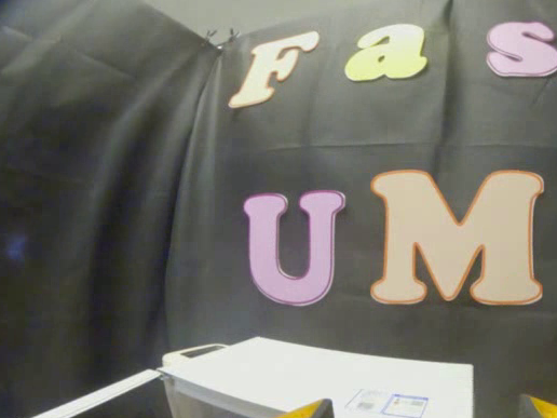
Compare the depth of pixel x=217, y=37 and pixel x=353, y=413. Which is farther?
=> pixel x=217, y=37
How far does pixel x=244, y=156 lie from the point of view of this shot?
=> about 1007 millimeters
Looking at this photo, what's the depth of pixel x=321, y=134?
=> about 885 millimeters
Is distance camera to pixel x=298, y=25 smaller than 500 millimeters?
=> no
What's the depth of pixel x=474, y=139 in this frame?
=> about 675 millimeters
